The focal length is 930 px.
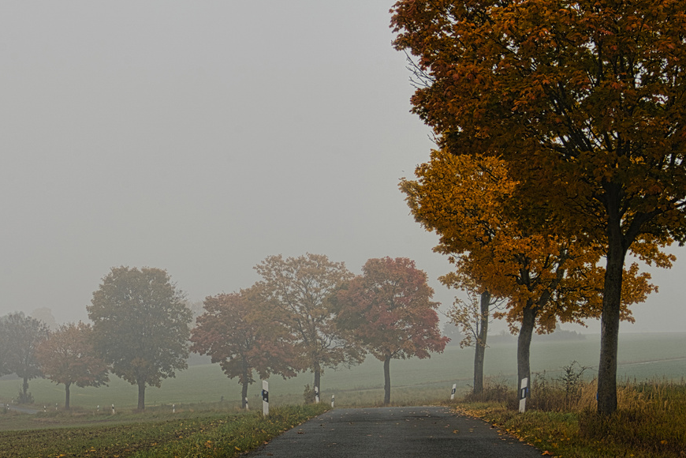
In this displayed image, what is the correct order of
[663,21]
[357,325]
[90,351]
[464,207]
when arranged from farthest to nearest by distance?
1. [90,351]
2. [357,325]
3. [464,207]
4. [663,21]

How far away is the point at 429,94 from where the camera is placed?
18.8 meters

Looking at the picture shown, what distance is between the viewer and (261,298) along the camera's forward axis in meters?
64.1

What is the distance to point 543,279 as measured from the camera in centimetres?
3080

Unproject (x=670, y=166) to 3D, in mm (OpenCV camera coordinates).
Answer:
(5993, -1123, 17906)

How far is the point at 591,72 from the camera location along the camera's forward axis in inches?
686

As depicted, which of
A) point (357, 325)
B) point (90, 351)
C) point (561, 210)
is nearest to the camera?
point (561, 210)

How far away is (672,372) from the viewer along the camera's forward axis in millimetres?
75637

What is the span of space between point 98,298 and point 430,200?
46.0 meters

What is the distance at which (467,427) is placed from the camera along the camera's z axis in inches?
877

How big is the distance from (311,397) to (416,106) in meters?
27.3

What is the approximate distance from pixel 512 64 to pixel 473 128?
182 centimetres

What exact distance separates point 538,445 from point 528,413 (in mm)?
6883

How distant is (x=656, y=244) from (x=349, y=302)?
35.2m

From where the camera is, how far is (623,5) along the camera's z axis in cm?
1672

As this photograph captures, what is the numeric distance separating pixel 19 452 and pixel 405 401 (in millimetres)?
31283

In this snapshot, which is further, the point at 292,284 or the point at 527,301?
the point at 292,284

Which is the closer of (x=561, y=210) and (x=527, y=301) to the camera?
(x=561, y=210)

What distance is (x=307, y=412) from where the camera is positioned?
30144mm

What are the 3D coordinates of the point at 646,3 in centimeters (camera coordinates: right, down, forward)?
(503, -374, 1641)

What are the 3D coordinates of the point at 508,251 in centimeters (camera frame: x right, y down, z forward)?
(512, 73, 2960)

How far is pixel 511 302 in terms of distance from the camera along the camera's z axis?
33.4 m
